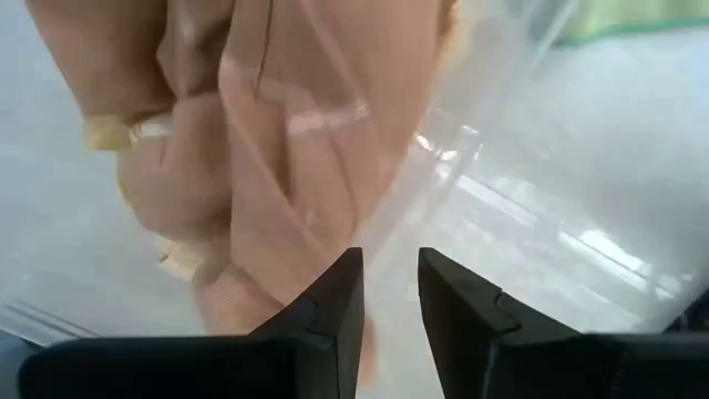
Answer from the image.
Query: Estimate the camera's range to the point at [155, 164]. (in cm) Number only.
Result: 15.1
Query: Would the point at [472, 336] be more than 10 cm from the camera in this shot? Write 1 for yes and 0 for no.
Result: 0
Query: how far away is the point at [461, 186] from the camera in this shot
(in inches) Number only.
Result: 11.5
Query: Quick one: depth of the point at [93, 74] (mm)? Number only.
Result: 145
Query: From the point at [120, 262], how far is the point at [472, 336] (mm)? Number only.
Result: 345
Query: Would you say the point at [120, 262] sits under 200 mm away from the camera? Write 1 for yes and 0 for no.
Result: 0
